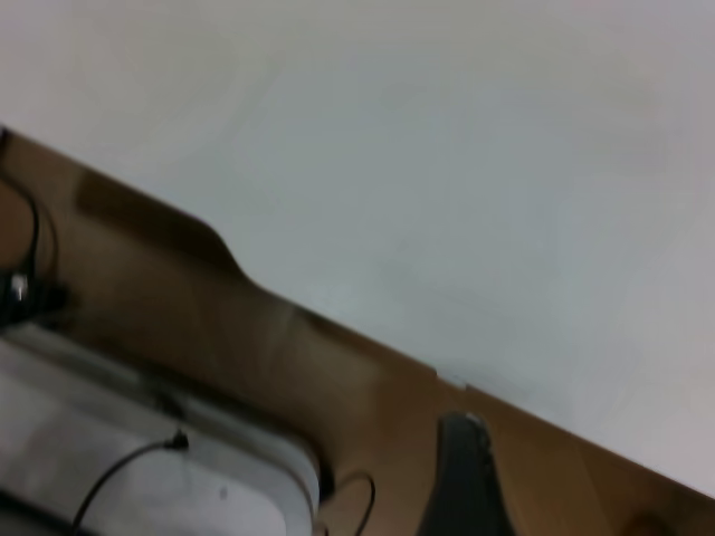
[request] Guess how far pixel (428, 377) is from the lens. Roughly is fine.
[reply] 48 centimetres
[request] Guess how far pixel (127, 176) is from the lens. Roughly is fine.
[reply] 48 centimetres
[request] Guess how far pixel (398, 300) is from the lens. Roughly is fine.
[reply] 48 centimetres
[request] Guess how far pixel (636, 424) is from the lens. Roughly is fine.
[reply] 47 centimetres
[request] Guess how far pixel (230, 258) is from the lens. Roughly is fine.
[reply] 48 centimetres
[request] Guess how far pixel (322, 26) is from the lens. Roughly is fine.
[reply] 49 centimetres
